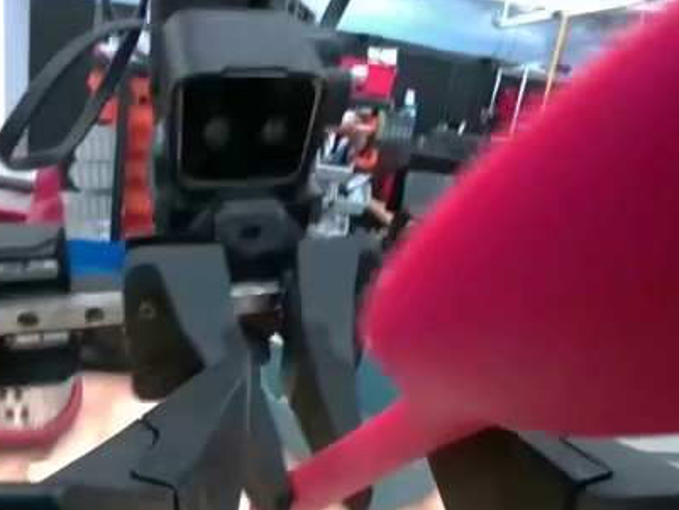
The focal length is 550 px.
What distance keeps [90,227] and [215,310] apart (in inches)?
111.12

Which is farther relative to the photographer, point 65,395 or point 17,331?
point 65,395

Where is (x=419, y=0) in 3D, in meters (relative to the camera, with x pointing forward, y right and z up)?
(4.589, 0.621, 2.036)

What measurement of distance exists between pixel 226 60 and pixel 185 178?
4.2 cm

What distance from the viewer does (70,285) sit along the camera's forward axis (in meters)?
0.174

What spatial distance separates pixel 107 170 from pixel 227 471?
108.76 inches

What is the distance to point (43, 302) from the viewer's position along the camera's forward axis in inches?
6.51

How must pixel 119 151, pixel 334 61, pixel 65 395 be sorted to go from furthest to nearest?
pixel 119 151, pixel 65 395, pixel 334 61

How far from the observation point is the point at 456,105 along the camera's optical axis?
483.8 cm

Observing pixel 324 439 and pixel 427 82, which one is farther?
pixel 427 82

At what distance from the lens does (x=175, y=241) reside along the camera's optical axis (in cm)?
17.5

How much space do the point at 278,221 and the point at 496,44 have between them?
5070 millimetres

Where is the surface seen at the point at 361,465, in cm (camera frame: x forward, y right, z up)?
(9.9, 0.4, -3.8)

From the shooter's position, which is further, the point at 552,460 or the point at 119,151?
the point at 119,151

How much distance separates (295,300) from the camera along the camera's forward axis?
16.9 cm

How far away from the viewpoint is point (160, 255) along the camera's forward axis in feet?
0.517

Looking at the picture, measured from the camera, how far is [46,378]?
179 millimetres

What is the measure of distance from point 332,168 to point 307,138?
2.074 m

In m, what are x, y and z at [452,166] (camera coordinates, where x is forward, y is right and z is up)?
(2.357, 0.459, 0.361)

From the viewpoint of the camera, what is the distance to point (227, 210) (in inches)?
7.33

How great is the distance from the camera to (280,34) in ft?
0.584

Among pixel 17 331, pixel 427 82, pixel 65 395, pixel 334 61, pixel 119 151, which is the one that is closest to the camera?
pixel 17 331

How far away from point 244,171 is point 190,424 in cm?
13.1
